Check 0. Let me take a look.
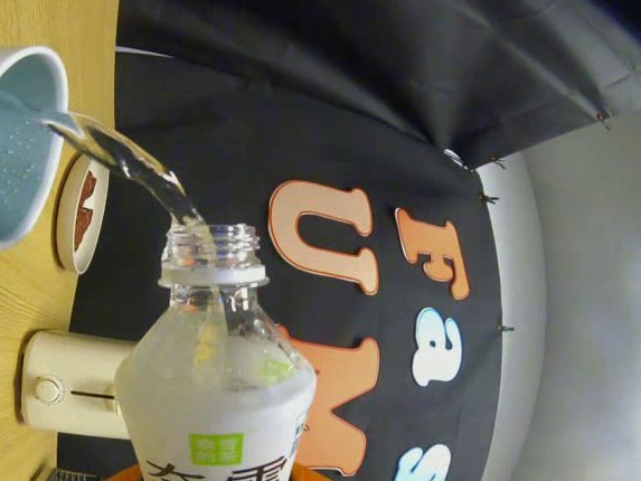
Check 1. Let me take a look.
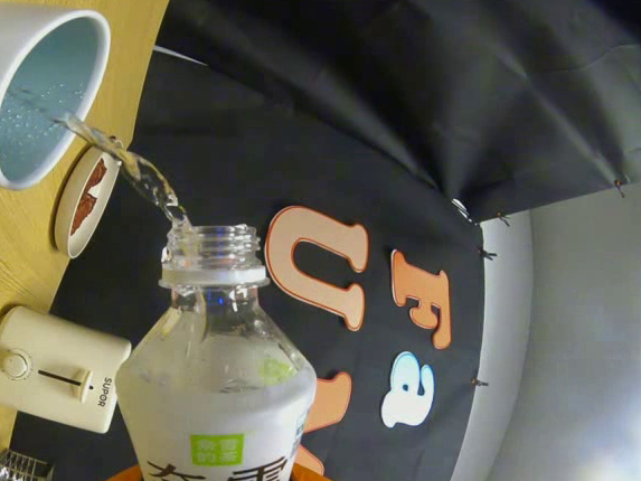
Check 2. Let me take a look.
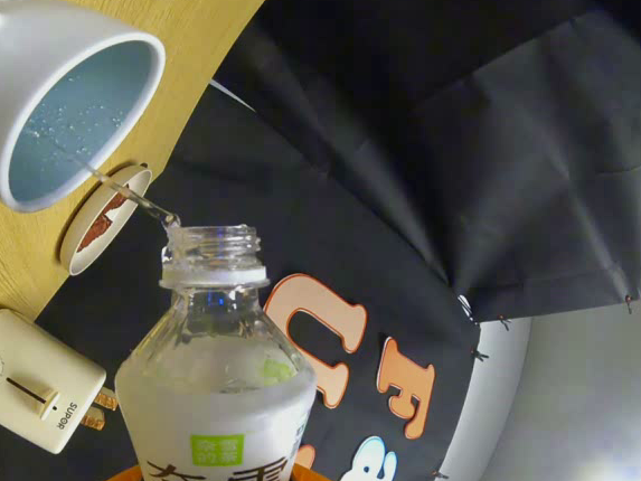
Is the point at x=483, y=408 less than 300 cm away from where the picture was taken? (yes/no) yes
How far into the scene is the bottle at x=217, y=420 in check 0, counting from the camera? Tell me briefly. Close to 6.8 cm.
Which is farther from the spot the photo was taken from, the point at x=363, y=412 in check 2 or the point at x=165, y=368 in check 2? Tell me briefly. The farther one is the point at x=363, y=412 in check 2.
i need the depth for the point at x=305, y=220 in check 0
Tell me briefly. The point at x=305, y=220 in check 0 sits about 83.4 cm away.
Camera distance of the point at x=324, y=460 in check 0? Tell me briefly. That's 62.5 cm.
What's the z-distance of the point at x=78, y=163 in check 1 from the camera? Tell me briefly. I'd say 38.0 cm.
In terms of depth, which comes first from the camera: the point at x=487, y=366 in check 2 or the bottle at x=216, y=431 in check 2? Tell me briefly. The bottle at x=216, y=431 in check 2 is closer to the camera.
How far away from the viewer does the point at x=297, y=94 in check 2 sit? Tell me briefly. It's about 88.0 cm away.
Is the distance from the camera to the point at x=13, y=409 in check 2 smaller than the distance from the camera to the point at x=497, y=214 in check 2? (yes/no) yes
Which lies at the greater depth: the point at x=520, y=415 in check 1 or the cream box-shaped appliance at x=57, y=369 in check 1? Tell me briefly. The point at x=520, y=415 in check 1 is further away.
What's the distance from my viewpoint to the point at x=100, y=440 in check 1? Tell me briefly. About 42.8 cm from the camera.
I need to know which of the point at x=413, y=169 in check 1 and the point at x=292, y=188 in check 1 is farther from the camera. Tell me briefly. The point at x=413, y=169 in check 1, I'd say.
